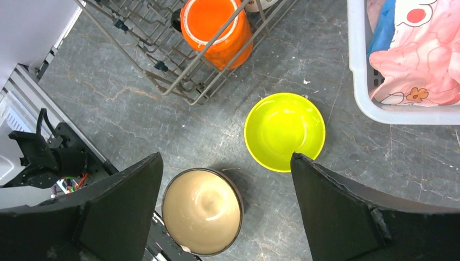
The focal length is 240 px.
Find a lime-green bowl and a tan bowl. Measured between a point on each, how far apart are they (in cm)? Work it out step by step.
Lime-green bowl: pixel (285, 131), depth ≈ 37.1 cm
Tan bowl: pixel (202, 211), depth ≈ 40.5 cm
Gap across the image ≈ 19.4 cm
Depth gap = 40.5 - 37.1 = 3.4 cm
Total distance = √(gap across the image² + depth gap²) = √(19.4² + 3.4²) = 19.7 cm
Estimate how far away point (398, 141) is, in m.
0.336
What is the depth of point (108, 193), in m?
0.083
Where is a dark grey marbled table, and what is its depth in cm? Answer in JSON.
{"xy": [379, 163], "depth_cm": 34.1}
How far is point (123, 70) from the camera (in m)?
0.484
